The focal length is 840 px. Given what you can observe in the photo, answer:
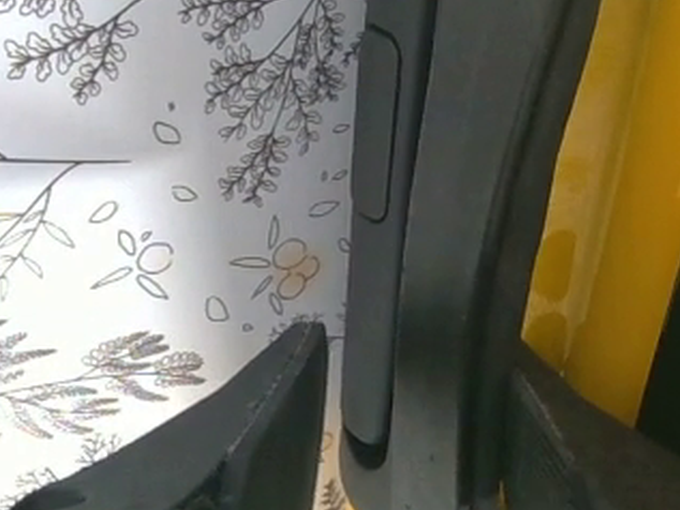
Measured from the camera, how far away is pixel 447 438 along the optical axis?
134 mm

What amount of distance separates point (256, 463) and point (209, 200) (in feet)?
0.35

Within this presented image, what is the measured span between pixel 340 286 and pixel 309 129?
0.162 feet

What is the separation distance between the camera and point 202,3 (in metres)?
0.17

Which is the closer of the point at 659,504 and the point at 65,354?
the point at 659,504

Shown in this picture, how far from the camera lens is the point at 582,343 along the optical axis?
0.454ft

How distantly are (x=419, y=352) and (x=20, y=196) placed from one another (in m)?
0.09

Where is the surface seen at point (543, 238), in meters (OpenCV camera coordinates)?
(0.032, -0.003, 0.130)

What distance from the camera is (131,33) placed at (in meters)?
0.16

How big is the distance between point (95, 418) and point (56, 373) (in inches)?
0.70

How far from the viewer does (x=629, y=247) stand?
0.415ft

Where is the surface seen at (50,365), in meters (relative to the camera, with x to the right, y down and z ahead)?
(-0.062, 0.024, 0.188)

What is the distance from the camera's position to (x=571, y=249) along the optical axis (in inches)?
5.16

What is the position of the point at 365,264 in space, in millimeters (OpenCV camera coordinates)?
(6, 2, 190)

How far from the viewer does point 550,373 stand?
0.382ft

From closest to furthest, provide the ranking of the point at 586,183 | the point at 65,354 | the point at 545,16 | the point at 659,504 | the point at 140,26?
the point at 659,504 → the point at 545,16 → the point at 586,183 → the point at 140,26 → the point at 65,354

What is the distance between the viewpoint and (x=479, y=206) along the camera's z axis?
0.377 ft

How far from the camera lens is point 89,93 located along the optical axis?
0.17 metres

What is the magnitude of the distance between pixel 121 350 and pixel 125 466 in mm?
114

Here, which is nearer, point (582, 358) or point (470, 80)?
point (470, 80)

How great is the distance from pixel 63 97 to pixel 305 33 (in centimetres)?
5.4

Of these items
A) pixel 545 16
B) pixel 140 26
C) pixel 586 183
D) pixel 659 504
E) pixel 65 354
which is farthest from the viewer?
pixel 65 354

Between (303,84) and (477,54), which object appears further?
(303,84)
